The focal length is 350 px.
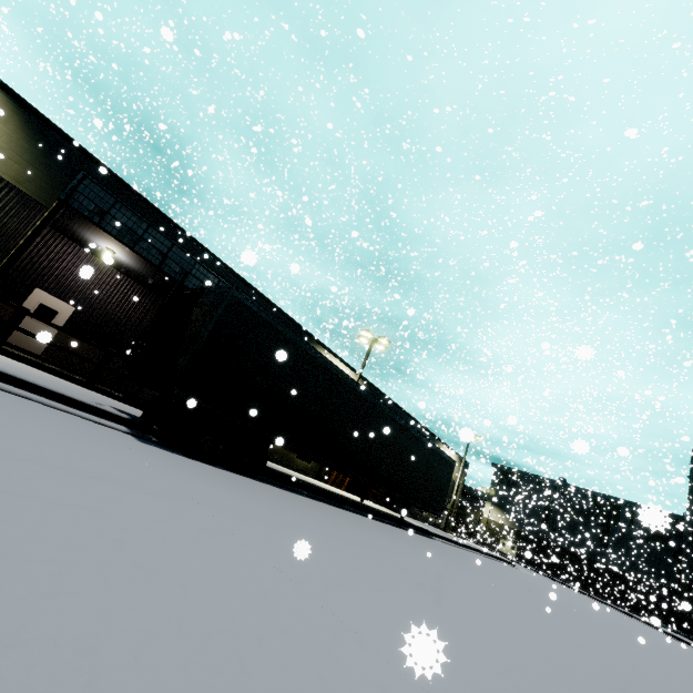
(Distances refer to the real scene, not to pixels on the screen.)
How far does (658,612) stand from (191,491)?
2454 inches

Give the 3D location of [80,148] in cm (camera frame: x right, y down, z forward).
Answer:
(-1016, -756, 1353)

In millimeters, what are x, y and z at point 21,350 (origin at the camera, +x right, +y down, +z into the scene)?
(-10377, 155, 11322)

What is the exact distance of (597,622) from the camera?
11304 mm

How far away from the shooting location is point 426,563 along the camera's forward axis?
755cm

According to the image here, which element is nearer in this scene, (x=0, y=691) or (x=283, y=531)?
(x=0, y=691)

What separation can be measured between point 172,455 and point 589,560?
75559mm

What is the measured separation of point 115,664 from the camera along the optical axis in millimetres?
1272

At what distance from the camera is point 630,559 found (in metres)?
56.2

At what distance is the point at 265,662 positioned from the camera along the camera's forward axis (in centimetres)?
166

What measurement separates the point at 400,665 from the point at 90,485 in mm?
2817

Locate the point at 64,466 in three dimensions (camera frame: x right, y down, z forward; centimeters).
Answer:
(-261, 112, 329)

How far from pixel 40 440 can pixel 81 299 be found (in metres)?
14.7

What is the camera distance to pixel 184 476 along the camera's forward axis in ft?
17.8

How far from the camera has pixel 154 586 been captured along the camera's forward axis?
6.27 feet

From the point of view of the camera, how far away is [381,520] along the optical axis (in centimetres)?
1420

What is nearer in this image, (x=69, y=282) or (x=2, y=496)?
(x=2, y=496)

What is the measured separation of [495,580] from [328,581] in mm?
9754

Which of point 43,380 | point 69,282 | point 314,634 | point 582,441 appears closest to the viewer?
point 314,634

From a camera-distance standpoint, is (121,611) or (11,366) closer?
(121,611)

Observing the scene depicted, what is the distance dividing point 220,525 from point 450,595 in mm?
3718

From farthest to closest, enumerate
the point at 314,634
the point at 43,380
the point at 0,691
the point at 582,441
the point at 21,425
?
the point at 43,380, the point at 21,425, the point at 582,441, the point at 314,634, the point at 0,691

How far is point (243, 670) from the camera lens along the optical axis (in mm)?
1553
